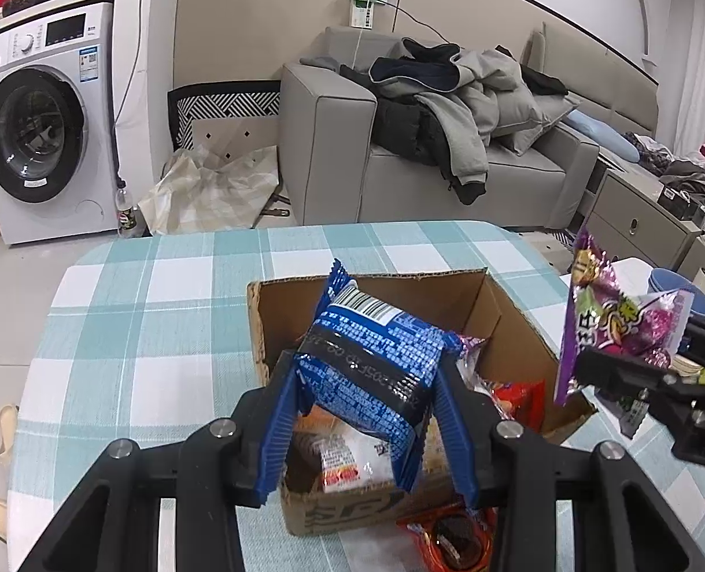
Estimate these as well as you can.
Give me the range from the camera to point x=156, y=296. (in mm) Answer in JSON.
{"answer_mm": 413}
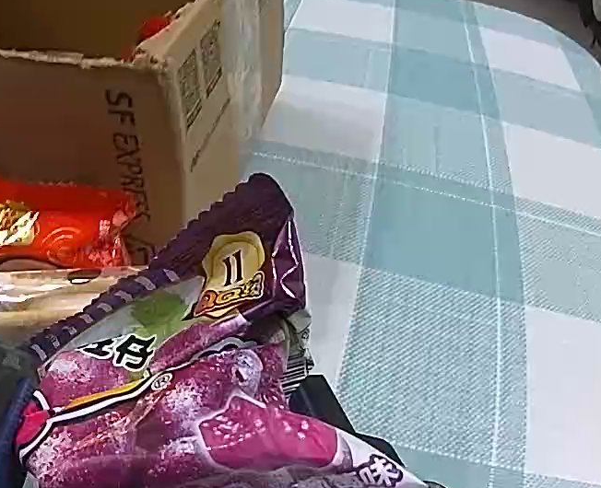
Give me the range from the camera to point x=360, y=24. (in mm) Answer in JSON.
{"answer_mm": 472}
